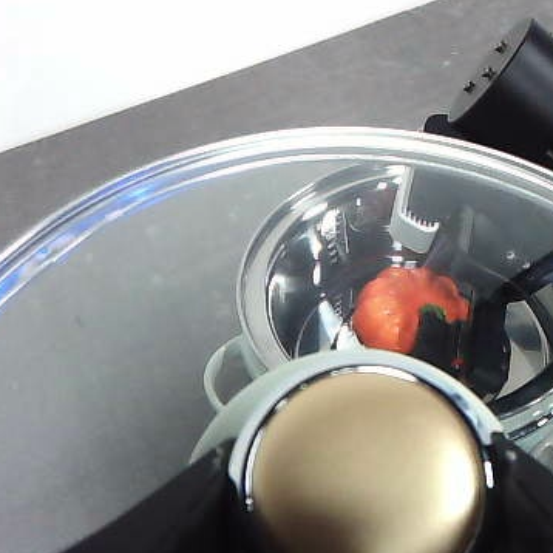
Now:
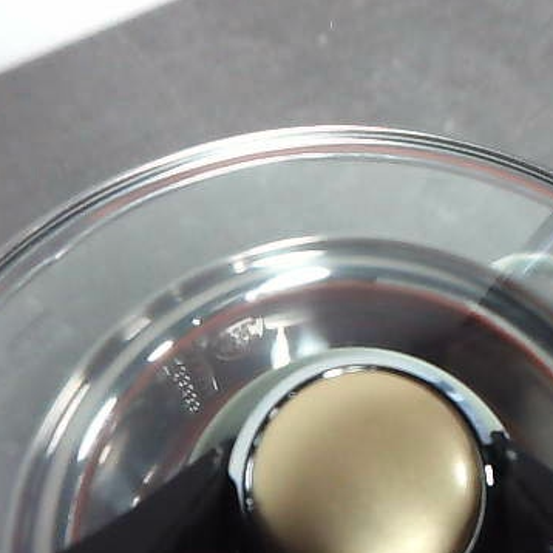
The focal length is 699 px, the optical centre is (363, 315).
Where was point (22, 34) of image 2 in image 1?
[239, 52]
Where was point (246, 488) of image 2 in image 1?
moved
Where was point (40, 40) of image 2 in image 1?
[249, 58]
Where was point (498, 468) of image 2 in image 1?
on the gripper
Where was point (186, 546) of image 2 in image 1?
on the gripper
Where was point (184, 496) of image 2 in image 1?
on the gripper
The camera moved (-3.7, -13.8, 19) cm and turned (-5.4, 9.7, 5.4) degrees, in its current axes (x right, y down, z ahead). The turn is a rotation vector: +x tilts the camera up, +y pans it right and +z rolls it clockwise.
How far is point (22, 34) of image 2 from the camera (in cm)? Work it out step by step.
Same point in image 1: (239, 52)
Lens distortion: small
Without the rotation = (239, 52) rotated by (5.4, -9.7, -5.4) degrees = (73, -22)
Parallax in y = -22 - 34 = -56 px
Pixels from centre = -22 - 315 = -337 px
Depth = (focal length · move down - pixels from centre · move ahead) / parallax = (699 · (-13.8) - (-337) · 19) / (-56) = (-9646.2 - (-6403)) / (-56) = -3243.2 / (-56) = 57.9 cm
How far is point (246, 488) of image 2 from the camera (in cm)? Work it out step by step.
Same point in image 1: it moved, so can't triangulate
Depth ≈ 11.2 cm
